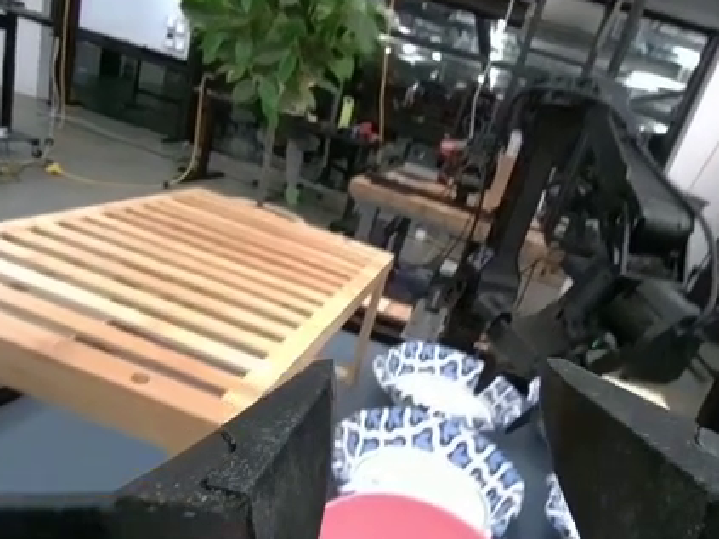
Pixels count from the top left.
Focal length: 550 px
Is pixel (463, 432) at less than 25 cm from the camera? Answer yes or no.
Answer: no
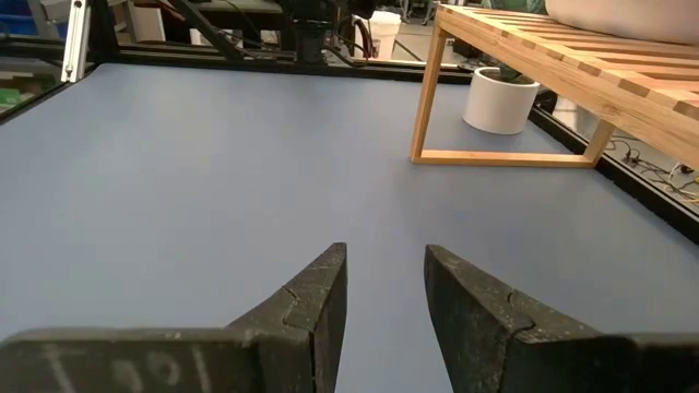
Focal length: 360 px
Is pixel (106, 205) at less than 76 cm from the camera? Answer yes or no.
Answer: yes
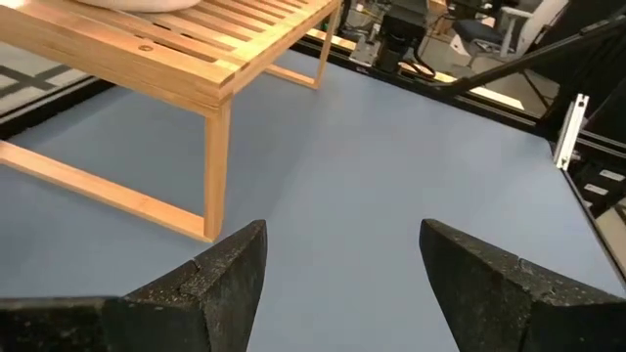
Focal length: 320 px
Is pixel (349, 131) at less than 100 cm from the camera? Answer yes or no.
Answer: yes
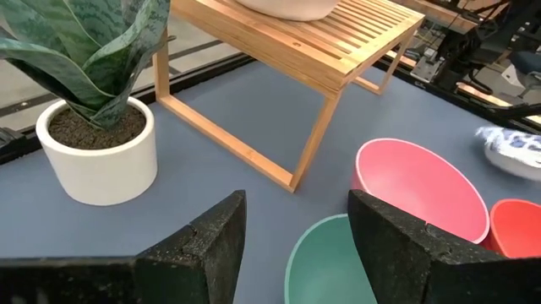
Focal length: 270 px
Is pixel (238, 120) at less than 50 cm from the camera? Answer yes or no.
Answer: yes
